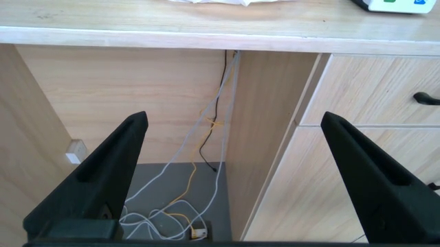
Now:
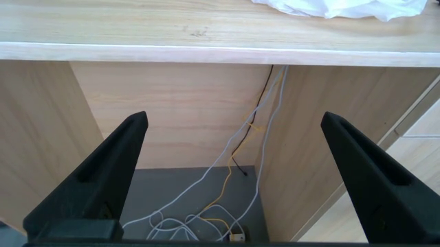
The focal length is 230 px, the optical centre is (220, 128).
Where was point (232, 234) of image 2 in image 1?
[193, 229]
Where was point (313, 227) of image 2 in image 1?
[254, 221]
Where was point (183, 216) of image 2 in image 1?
[148, 211]
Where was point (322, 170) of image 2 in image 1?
[258, 163]
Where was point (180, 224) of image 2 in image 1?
[143, 219]
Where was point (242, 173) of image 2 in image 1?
[211, 169]
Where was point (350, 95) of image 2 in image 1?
[273, 86]
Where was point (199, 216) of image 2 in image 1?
[163, 211]
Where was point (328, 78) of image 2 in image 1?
[262, 69]
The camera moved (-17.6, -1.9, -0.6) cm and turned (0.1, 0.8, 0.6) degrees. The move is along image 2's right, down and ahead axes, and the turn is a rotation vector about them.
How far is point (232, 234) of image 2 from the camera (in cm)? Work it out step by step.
In image 1: (193, 229)
Lens distortion: small
With the camera's turn undone = (193, 229) rotated by (-0.1, -0.8, -0.6) degrees = (191, 230)
Disparity in x = 191 - 232 = -41 px
Pixels from centre = 191 - 220 = -29 px
Depth = (focal length · move right - pixels from centre · move ahead) / disparity = (230 · (-17.6) - (-29) · (-0.6)) / (-41) = (-4048 - 17.4) / (-41) = -4065.4 / (-41) = 99.2 cm
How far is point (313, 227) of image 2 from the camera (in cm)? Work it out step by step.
In image 1: (254, 221)
Lens distortion: small
With the camera's turn undone = (254, 221) rotated by (-0.1, -0.8, -0.6) degrees = (252, 221)
Disparity in x = 252 - 313 = -61 px
Pixels from centre = 252 - 220 = 32 px
Depth = (focal length · move right - pixels from centre · move ahead) / disparity = (230 · (-17.6) - 32 · (-0.6)) / (-61) = (-4048 - (-19.2)) / (-61) = -4028.8 / (-61) = 66.0 cm
